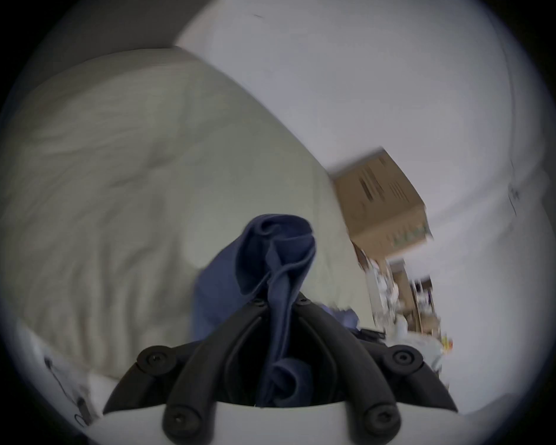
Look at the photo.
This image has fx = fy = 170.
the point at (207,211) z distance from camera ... 30.3 centimetres
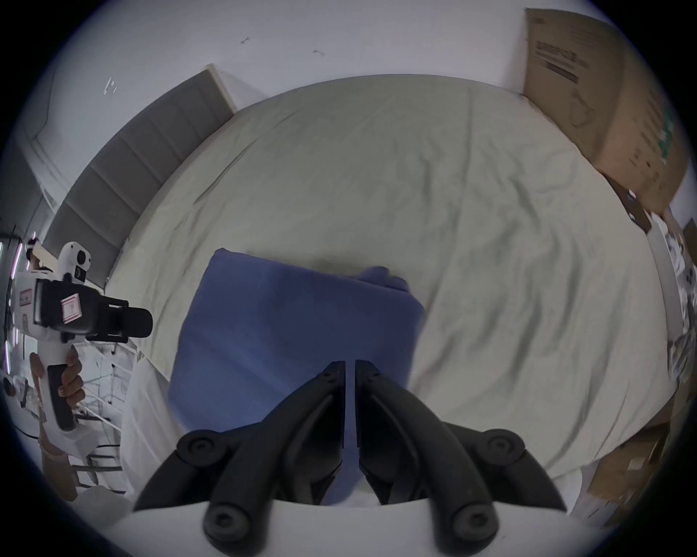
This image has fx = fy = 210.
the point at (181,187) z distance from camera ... 44.3 centimetres
